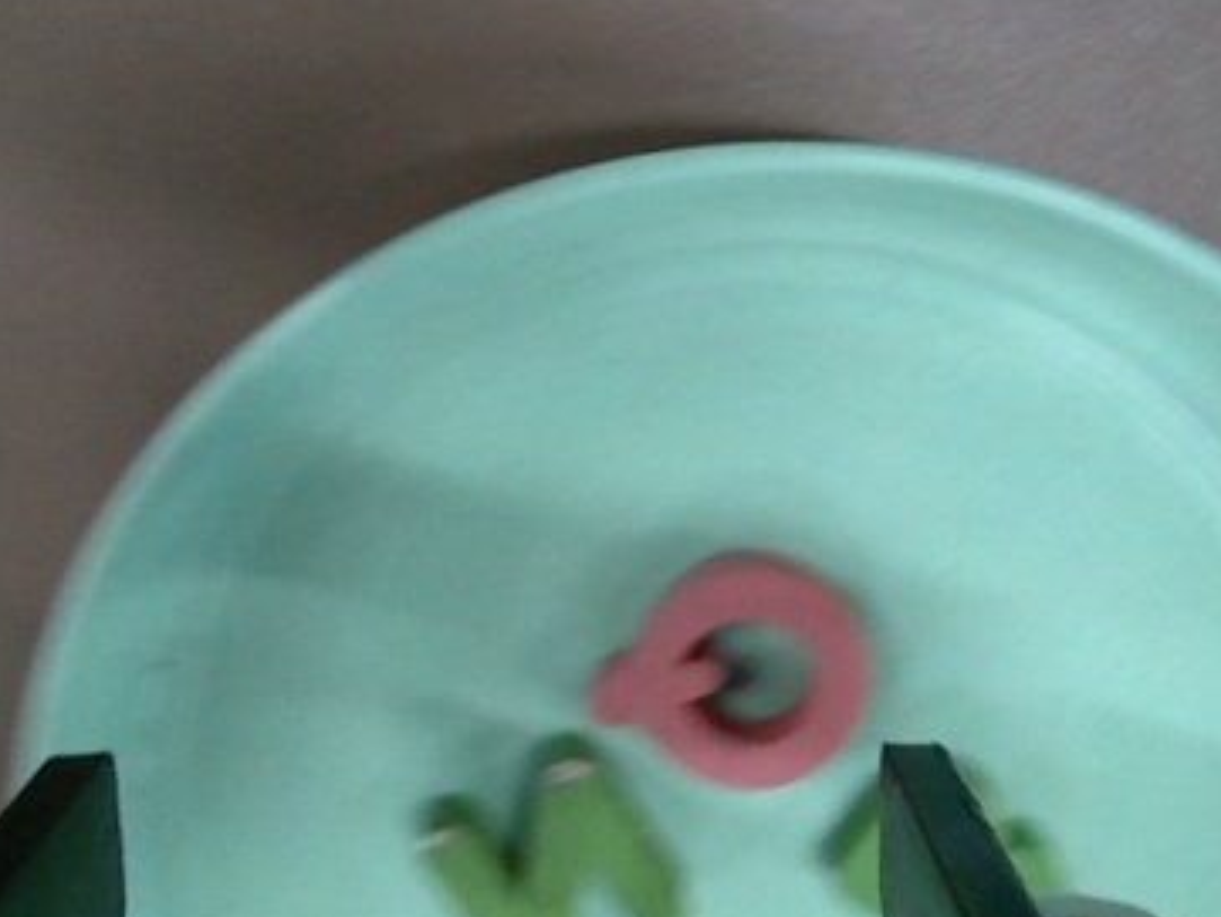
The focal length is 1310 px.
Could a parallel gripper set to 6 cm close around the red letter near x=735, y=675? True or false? true
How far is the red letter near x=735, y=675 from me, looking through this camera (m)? 0.185 m
